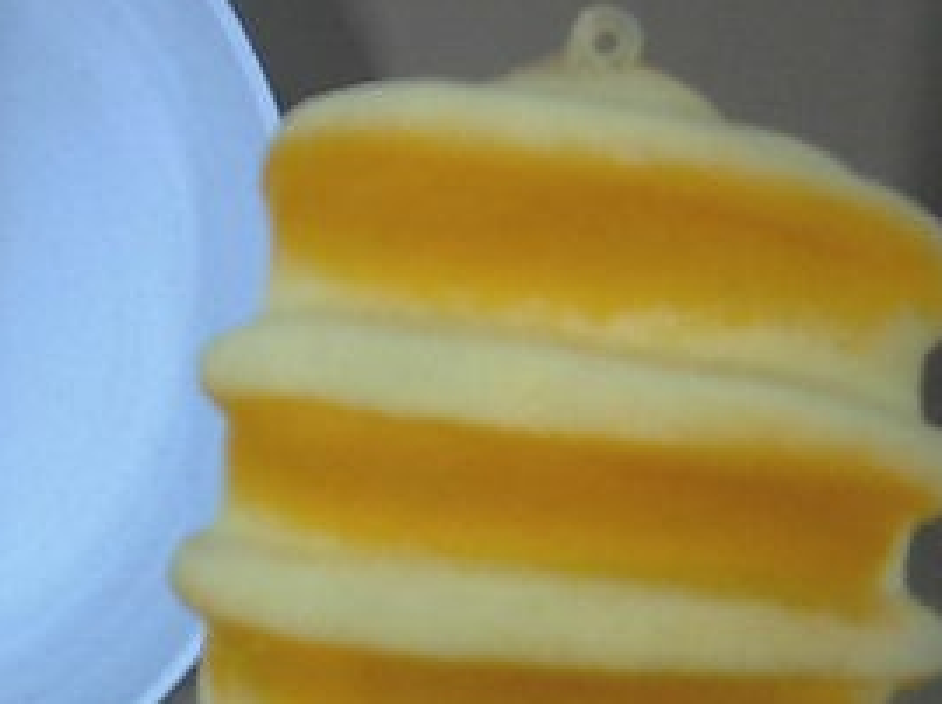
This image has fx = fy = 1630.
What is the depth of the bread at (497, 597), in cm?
13.4
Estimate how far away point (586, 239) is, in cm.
12.4
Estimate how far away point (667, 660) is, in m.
0.124
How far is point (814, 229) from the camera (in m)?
0.125
